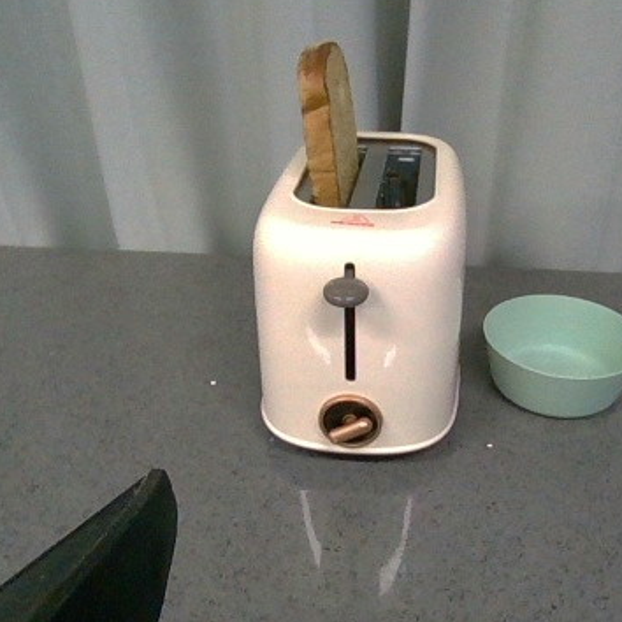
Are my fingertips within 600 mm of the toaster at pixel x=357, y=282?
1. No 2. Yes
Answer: 2. Yes
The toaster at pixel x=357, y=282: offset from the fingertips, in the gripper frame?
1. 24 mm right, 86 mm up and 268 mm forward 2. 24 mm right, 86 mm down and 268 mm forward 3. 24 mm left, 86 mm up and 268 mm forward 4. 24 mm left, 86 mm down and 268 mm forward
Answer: 4. 24 mm left, 86 mm down and 268 mm forward
